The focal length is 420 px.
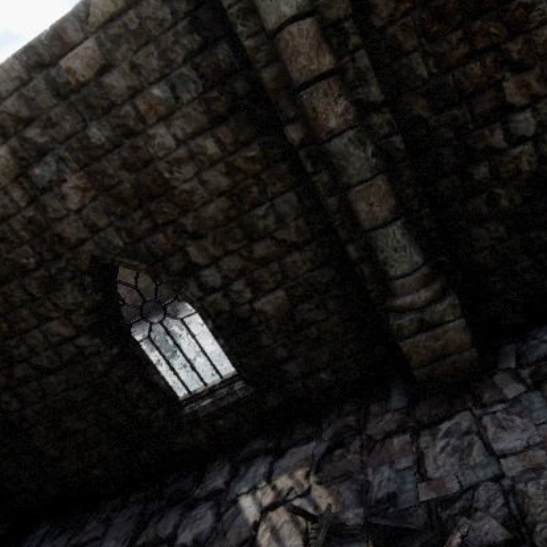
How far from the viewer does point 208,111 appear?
590 centimetres

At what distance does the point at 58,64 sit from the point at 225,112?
223 centimetres

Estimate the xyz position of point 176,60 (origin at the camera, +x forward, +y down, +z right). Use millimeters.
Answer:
(5721, -2783, -1218)

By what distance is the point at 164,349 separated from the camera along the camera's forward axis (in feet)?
101

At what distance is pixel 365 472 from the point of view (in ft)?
18.5

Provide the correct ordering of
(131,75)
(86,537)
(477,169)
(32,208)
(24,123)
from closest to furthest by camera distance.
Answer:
(477,169) < (131,75) < (24,123) < (32,208) < (86,537)

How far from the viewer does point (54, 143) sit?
252 inches

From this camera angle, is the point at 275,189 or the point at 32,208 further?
the point at 32,208

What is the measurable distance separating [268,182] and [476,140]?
2927 millimetres

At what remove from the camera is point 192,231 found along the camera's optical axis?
6589 millimetres

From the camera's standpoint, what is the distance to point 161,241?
672 centimetres

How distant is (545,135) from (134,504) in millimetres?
9152

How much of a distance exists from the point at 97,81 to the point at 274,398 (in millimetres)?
5528

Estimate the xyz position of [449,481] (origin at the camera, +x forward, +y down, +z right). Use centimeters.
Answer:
(473, 244, 208)

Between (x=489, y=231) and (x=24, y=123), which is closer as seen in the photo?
(x=489, y=231)

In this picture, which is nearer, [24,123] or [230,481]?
[24,123]

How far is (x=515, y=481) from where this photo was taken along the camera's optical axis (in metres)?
4.26

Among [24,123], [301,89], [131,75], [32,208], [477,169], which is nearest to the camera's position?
[301,89]

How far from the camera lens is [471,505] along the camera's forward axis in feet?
14.3

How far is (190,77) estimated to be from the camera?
578 cm

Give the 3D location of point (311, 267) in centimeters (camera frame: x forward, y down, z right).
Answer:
(651, -9, 62)

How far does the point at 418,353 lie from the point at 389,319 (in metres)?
0.69

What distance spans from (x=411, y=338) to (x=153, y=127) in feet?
15.3
